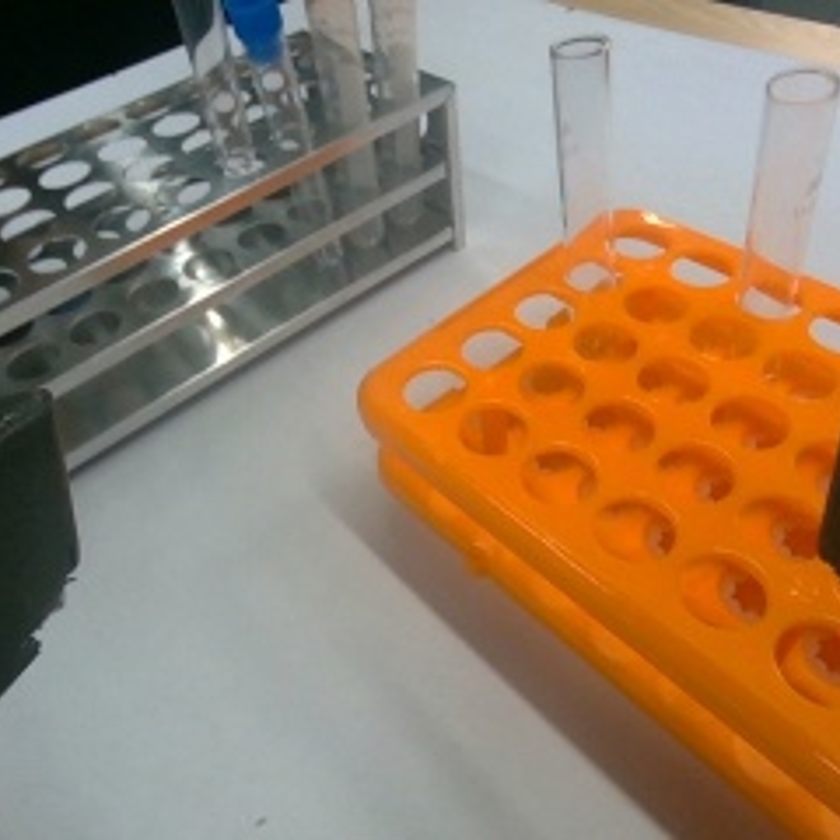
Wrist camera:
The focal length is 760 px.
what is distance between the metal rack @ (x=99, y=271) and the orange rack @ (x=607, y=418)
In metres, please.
0.157 m
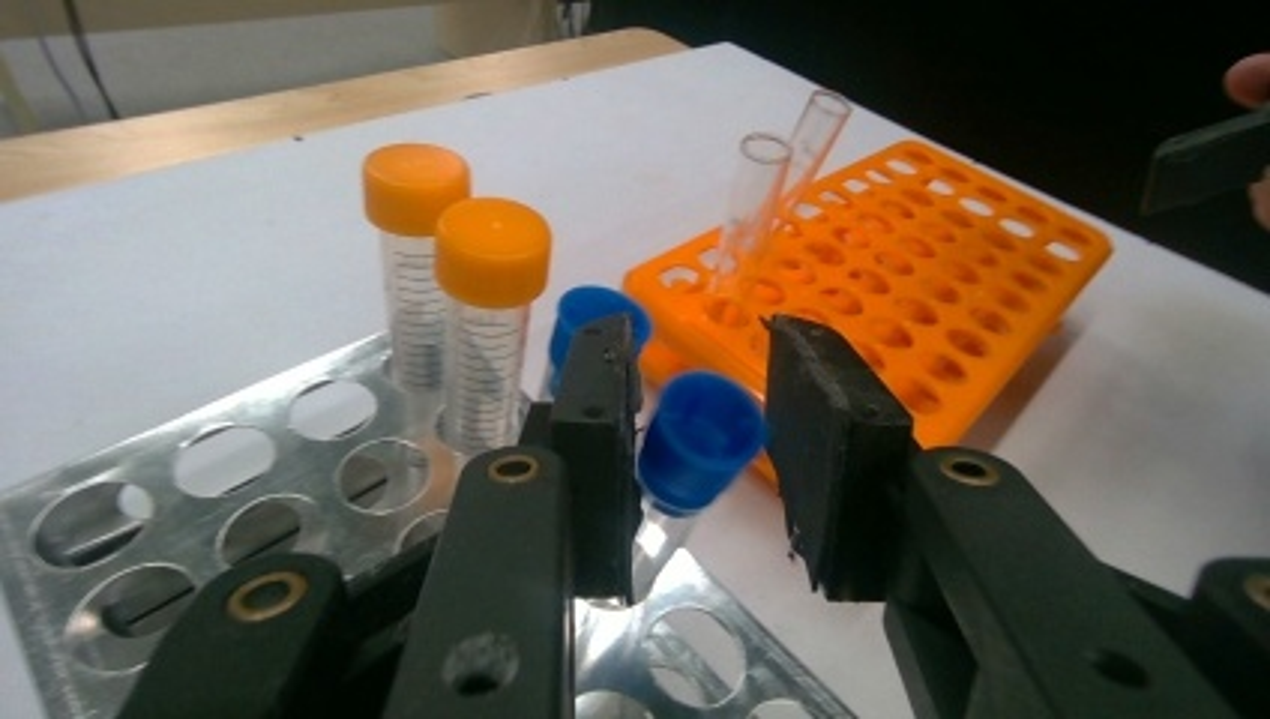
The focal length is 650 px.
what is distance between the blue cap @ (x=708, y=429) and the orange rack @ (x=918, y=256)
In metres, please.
0.239 m
